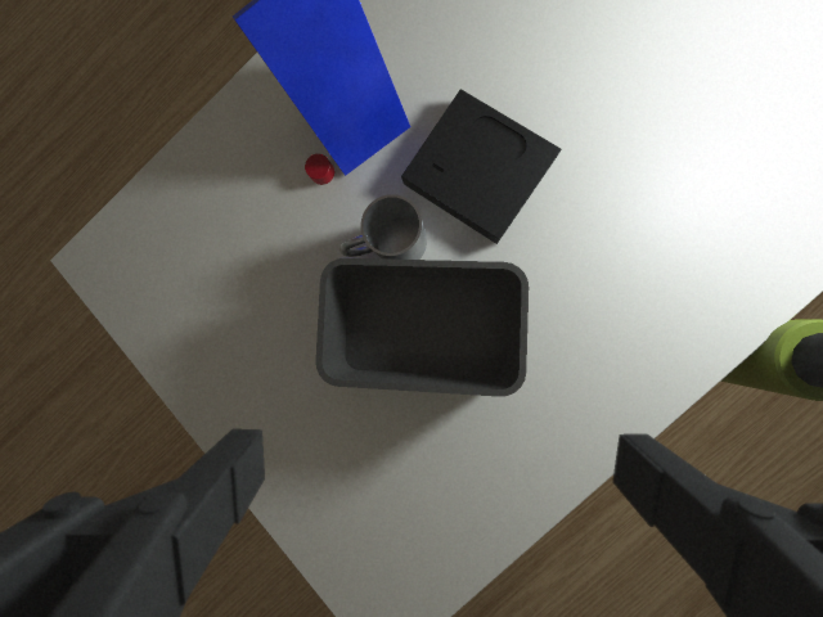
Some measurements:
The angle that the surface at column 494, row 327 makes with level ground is 0 deg.
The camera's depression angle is 83 deg.
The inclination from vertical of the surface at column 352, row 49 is 23 deg.
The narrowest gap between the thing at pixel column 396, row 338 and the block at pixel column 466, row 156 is 4 cm.
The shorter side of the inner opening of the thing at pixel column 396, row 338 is 12 cm.
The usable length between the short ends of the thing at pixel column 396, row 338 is 20 cm.
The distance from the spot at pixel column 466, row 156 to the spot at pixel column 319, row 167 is 19 cm.
